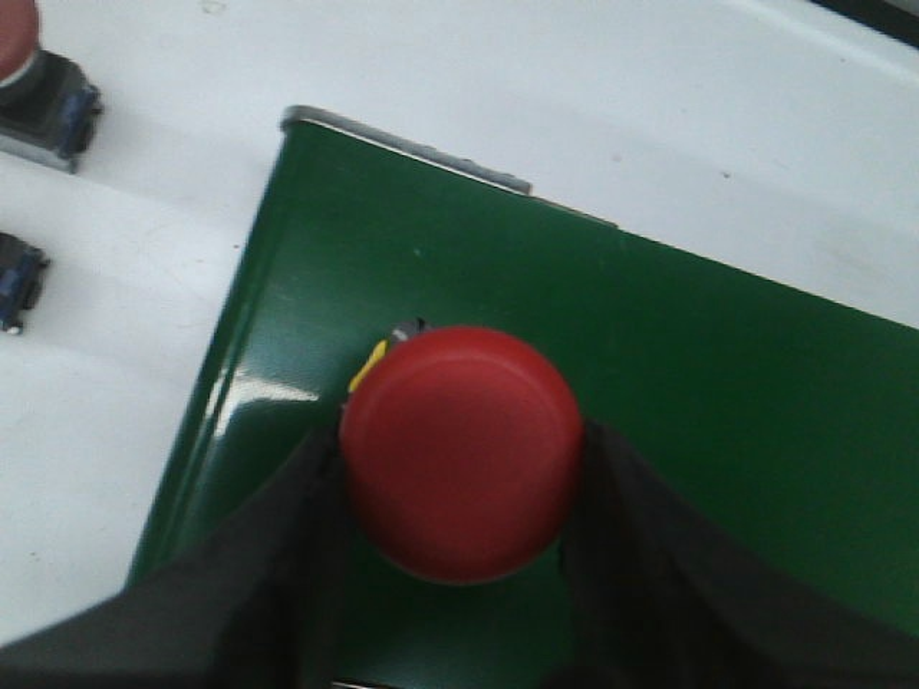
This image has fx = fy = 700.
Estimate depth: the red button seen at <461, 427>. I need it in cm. About 11.4 cm.
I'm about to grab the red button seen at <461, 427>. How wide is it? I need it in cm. About 3.9 cm.
